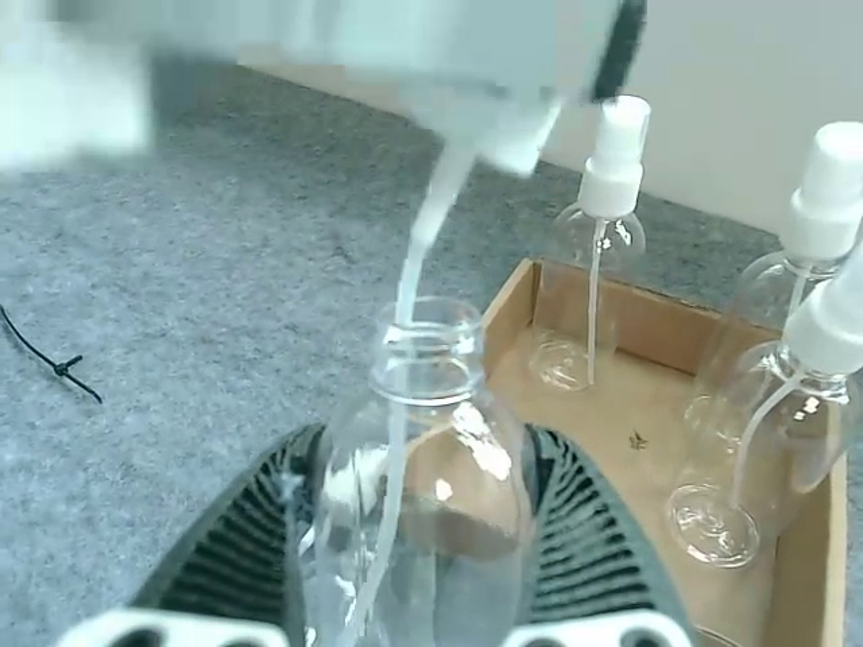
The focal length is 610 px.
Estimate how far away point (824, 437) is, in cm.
18.8
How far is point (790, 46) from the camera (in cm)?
36.0
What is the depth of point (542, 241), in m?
0.404
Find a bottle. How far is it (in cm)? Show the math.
Location: (598, 235)
Edges: (551, 229), (640, 255)
Apparent size = √((640 - 551)² + (255 - 229)²) = 93 px
Actual size ≈ 3.9 cm
Distance from the camera = focal length · actual size / apparent size = 610 · 3.9 / 93 = 25.6 cm
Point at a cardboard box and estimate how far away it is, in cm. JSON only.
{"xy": [784, 600], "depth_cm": 21.7}
